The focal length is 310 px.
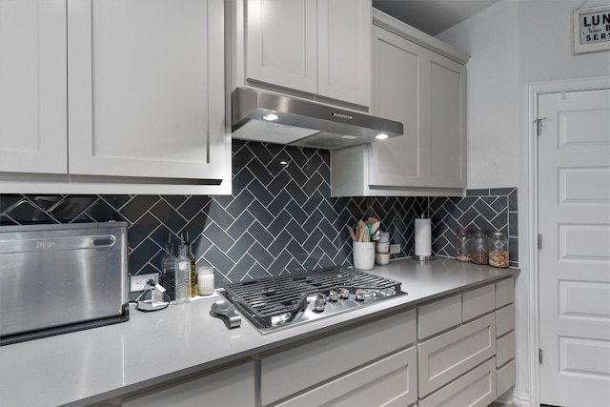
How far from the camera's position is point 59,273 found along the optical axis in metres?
1.05

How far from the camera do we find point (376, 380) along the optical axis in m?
1.30

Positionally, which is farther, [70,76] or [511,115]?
[511,115]

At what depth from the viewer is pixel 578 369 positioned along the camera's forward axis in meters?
1.91

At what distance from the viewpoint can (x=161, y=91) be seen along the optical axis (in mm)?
1096

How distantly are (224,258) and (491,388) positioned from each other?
1729 millimetres

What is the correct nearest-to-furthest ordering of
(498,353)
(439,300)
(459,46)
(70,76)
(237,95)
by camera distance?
1. (70,76)
2. (237,95)
3. (439,300)
4. (498,353)
5. (459,46)

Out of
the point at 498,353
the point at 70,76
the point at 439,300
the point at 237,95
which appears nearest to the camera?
the point at 70,76

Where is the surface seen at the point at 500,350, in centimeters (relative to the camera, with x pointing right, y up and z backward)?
(119, -89, -191)

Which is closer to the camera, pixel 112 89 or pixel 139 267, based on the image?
pixel 112 89

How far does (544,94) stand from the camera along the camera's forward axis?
77.4 inches

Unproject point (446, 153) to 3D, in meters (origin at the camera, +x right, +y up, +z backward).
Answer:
(0.95, 0.33, -2.10)

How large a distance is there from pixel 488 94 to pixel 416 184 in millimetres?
917

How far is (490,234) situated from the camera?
214 centimetres

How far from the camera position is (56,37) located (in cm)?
92

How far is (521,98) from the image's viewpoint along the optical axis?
202 cm

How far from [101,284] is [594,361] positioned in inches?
104

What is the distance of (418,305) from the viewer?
4.76 feet

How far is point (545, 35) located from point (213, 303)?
2484 mm

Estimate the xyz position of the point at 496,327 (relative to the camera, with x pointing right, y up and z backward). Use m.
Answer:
(1.14, -0.74, -1.87)

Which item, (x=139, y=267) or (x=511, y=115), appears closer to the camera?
(x=139, y=267)

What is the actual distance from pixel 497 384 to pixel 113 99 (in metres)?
2.43

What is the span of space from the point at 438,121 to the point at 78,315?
2.14 meters
